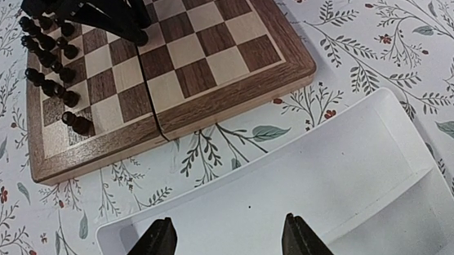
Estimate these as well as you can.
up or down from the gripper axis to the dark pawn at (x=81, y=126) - Down.
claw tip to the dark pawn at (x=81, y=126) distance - 18.2 centimeters.
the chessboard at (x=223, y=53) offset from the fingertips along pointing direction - 17.4 centimeters.
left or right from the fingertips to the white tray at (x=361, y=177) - Right.
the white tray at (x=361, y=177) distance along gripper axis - 9.3 centimeters.
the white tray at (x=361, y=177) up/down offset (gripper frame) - Down: 6.9 centimeters.
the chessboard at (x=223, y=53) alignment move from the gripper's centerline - Left: 0.1 centimeters / up: 1.0 centimeters.
